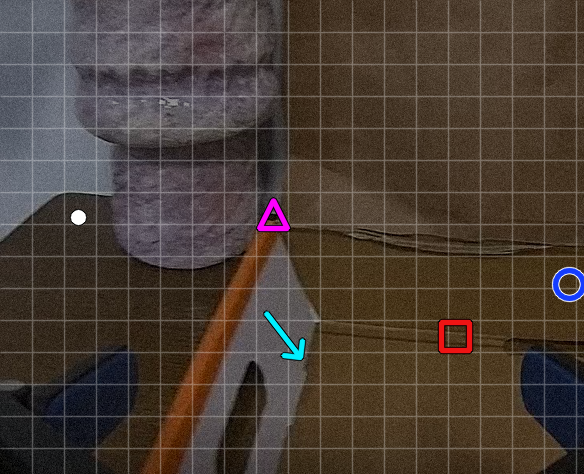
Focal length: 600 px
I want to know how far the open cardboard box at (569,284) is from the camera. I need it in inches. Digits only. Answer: 12.0
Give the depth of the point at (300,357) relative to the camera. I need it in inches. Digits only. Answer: 12.3
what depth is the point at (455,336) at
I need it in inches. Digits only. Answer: 13.1
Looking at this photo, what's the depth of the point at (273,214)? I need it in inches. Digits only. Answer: 18.5
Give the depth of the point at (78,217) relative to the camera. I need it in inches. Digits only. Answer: 18.6
